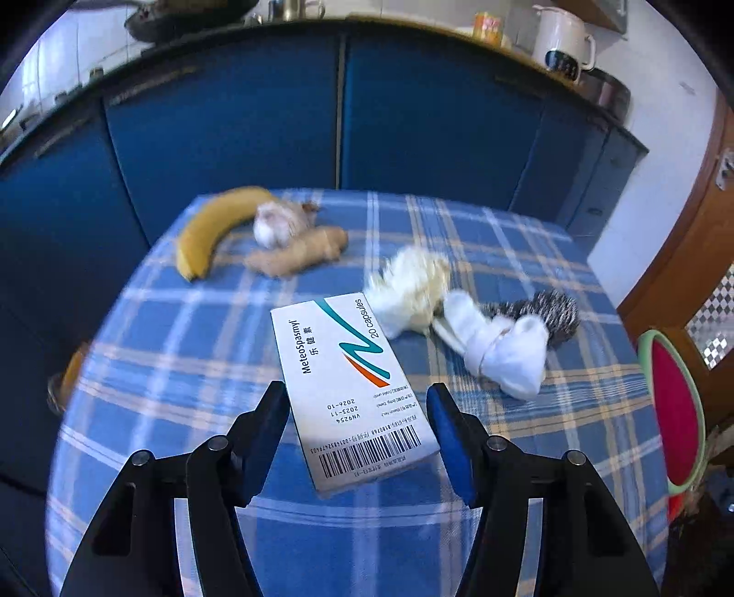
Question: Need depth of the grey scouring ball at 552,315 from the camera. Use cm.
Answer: about 18.2 centimetres

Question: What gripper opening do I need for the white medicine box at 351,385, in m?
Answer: about 0.048 metres

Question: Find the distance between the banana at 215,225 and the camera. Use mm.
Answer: about 250 millimetres

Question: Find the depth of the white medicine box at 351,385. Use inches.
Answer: about 4.4 inches

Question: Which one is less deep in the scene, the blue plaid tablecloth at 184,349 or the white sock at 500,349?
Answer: the white sock

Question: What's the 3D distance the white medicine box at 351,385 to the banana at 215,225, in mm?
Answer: about 232 millimetres

